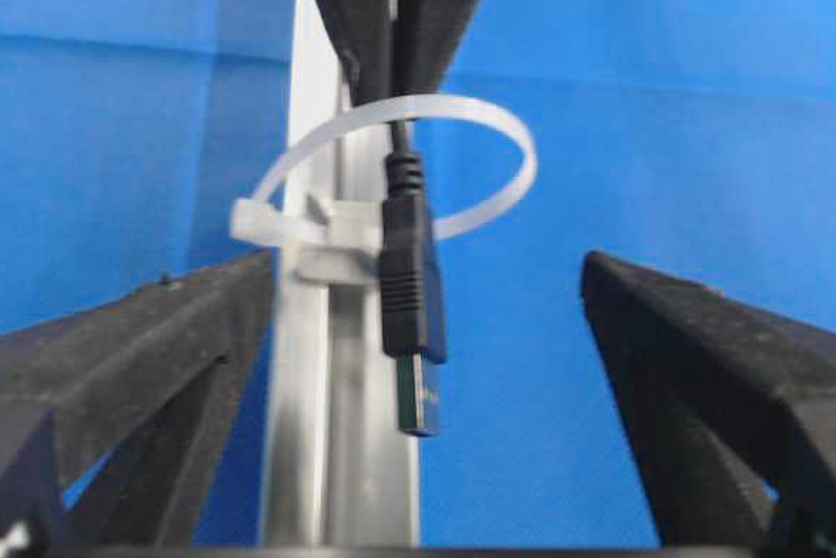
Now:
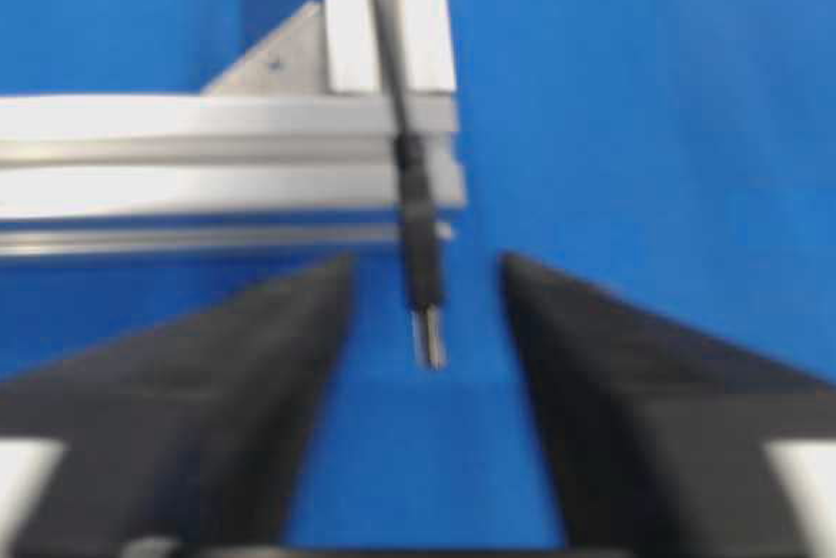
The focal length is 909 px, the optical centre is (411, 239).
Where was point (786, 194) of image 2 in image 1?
out of view
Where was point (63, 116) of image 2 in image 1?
out of view
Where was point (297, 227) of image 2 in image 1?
out of view
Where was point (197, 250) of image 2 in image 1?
out of view
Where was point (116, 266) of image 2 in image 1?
out of view
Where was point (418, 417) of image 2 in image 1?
out of view
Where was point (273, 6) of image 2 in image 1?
out of view
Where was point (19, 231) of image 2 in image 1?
out of view
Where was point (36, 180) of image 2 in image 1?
out of view
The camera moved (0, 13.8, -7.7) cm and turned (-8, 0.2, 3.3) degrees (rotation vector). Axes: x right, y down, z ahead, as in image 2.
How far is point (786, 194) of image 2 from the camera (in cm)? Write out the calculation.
In image 1: out of view, so can't triangulate
Depth ~ 24.8 cm
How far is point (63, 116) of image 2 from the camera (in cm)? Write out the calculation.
In image 1: out of view, so can't triangulate
Depth ~ 20.0 cm
